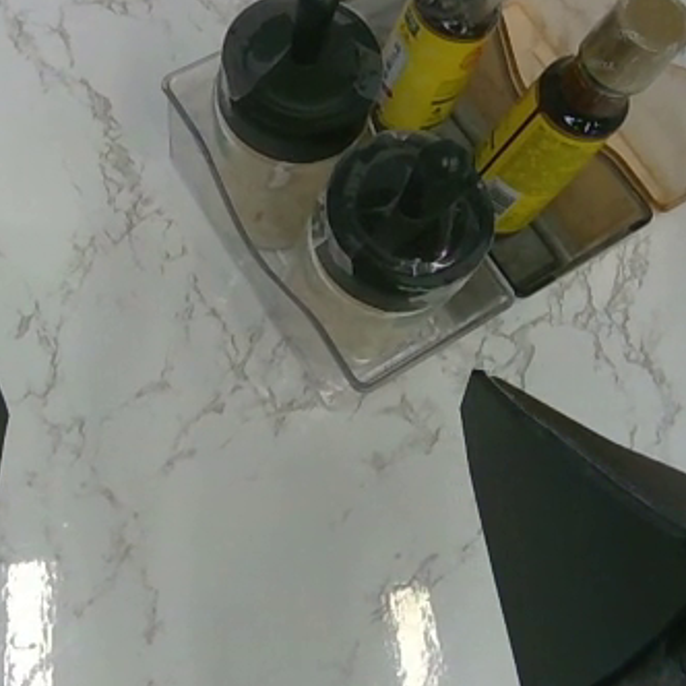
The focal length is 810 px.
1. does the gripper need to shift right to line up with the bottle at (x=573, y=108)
Yes.
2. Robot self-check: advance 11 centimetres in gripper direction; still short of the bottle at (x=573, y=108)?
Yes.
